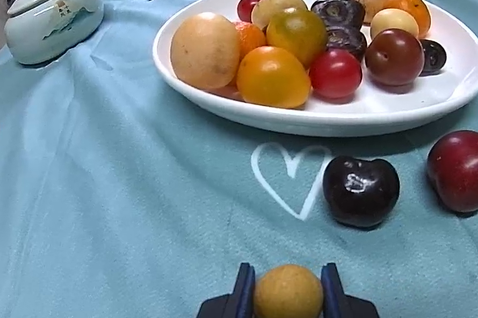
The dark plum @ (360, 191) is roughly 0.035 meters across.
Of the dark plum @ (360, 191) and the lidded ceramic jar, the more distant from the viewpoint is the lidded ceramic jar.
Between the red plum @ (465, 171) and the small yellow fruit, the one more in the foreground is the small yellow fruit.
